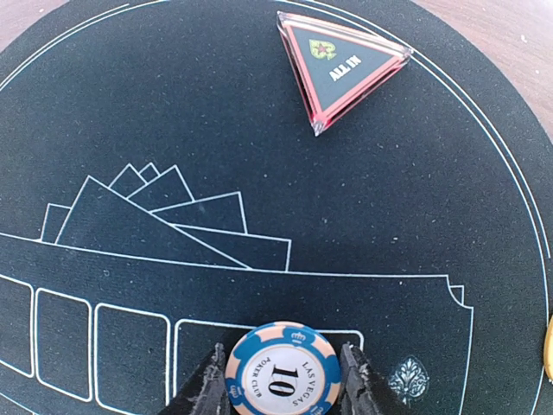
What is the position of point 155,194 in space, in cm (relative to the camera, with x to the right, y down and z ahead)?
(-4.9, -0.4, 10.8)

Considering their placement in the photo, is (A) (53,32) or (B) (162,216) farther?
(A) (53,32)

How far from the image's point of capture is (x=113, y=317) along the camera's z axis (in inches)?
3.76

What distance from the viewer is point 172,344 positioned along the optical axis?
0.094 m

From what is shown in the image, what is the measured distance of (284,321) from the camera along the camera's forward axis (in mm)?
98

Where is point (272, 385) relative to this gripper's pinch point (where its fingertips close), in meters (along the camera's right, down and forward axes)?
(-0.004, 0.004, -0.008)

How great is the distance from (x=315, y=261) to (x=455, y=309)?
0.063m

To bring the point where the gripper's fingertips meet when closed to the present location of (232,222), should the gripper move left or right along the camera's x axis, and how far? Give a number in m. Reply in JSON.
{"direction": "left", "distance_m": 0.019}

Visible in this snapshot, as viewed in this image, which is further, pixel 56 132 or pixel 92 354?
pixel 56 132

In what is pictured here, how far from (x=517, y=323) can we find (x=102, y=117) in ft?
0.712

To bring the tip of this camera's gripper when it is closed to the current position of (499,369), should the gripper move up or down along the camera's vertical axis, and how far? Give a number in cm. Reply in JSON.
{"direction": "down", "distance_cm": 2.0}

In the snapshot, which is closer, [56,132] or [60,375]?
[60,375]

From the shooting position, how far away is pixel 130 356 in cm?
9.2

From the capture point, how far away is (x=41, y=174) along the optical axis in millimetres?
109

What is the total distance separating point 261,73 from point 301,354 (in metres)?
0.114

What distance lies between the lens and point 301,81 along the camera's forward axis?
0.116m

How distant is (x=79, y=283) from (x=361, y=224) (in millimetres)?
116

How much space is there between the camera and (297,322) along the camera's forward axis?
98 millimetres

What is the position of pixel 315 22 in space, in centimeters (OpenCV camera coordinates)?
(1.7, -8.9, 12.3)

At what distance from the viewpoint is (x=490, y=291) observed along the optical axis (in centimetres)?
10.1

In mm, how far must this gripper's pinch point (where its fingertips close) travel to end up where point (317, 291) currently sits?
28

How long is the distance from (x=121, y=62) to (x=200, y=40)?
44 mm

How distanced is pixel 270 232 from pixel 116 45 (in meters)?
0.134

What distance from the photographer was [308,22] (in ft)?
0.403

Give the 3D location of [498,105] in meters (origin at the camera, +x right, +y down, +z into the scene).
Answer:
(0.121, -0.055, 0.125)
